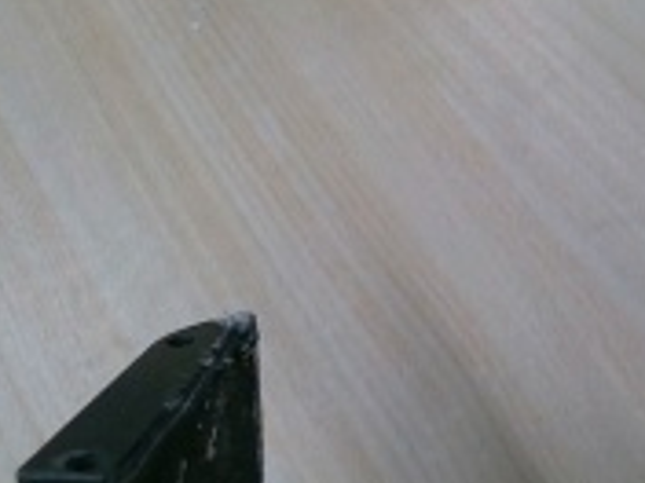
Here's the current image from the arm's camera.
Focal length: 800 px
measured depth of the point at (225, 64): 19 cm
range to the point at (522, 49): 17 cm
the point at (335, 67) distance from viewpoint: 18 cm
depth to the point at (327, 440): 15 cm
